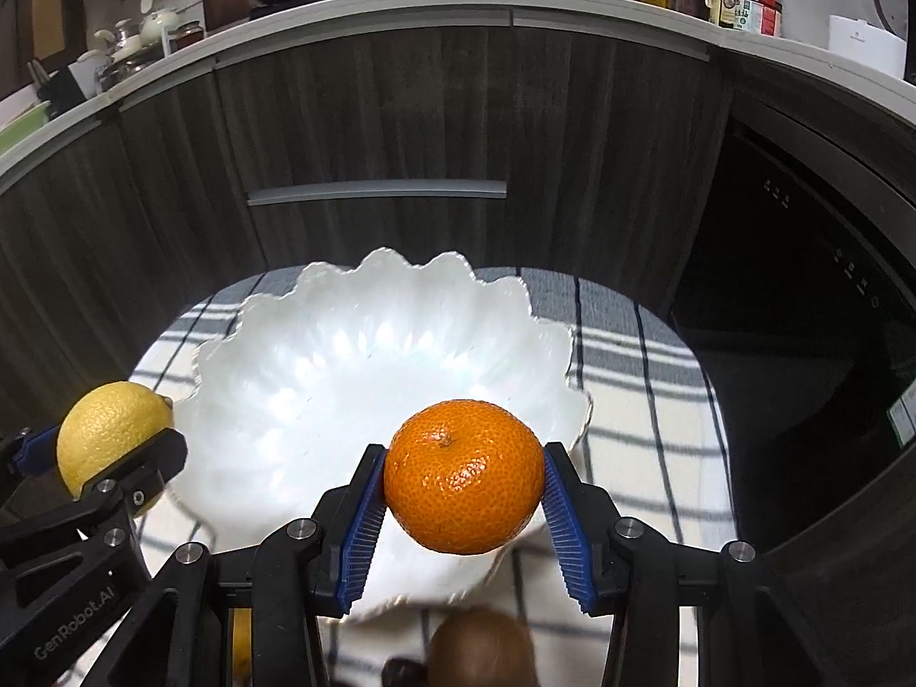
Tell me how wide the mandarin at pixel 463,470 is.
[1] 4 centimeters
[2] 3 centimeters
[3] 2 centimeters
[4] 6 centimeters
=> [1]
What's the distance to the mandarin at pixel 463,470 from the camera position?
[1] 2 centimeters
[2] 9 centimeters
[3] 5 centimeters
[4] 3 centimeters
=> [2]
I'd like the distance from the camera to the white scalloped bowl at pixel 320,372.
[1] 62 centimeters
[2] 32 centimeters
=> [2]
